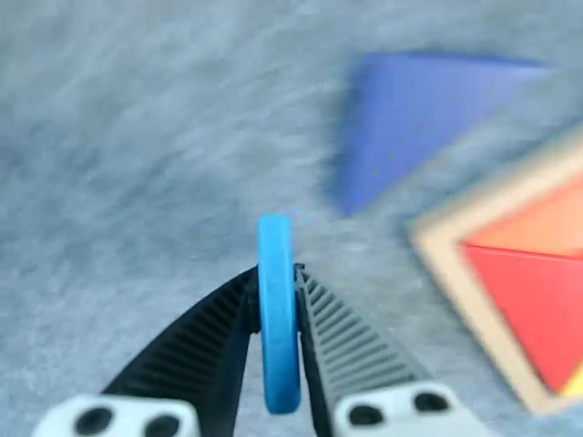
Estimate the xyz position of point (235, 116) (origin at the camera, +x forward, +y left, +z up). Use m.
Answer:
(0.116, 0.016, 0.029)

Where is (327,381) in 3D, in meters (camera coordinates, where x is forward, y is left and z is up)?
(0.082, -0.007, -0.032)

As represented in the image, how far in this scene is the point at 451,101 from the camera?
0.11 meters

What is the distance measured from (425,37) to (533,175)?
0.165ft

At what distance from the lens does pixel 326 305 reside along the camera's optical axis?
109 millimetres

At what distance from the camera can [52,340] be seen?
15.8cm

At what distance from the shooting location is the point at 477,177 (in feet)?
0.42

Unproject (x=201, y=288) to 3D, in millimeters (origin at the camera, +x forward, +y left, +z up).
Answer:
(148, 32, -25)

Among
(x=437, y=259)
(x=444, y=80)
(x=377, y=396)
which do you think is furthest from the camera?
(x=437, y=259)

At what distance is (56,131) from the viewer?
0.12m

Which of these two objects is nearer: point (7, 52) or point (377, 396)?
point (377, 396)

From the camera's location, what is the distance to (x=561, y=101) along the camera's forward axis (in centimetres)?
11.7

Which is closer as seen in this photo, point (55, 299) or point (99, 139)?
point (99, 139)

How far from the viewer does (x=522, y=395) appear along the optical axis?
0.17m

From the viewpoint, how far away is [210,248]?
13.9cm

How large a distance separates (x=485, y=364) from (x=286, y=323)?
0.11 meters

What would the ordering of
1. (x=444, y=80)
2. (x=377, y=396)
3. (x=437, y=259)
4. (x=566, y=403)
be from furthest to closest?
(x=566, y=403), (x=437, y=259), (x=444, y=80), (x=377, y=396)

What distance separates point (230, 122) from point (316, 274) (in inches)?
2.42

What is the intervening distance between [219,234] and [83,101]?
0.179 feet

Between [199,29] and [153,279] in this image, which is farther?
[153,279]

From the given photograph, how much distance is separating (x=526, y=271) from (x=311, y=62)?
0.10 m

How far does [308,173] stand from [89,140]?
6.4 cm

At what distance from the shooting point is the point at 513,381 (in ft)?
0.54
